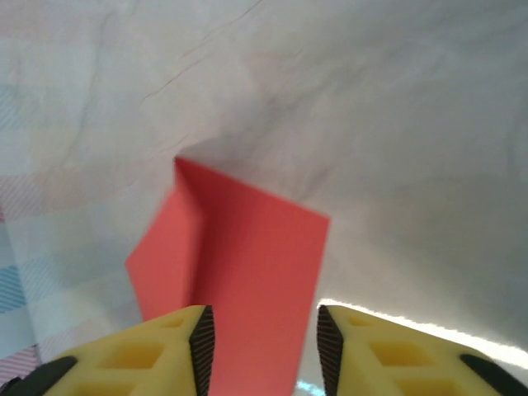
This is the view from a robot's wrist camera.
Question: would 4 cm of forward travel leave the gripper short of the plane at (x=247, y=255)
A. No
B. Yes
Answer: B

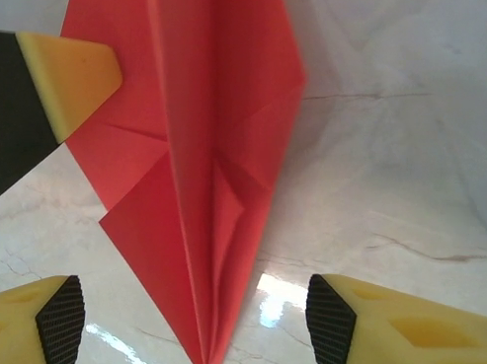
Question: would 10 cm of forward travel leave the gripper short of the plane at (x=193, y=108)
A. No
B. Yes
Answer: A

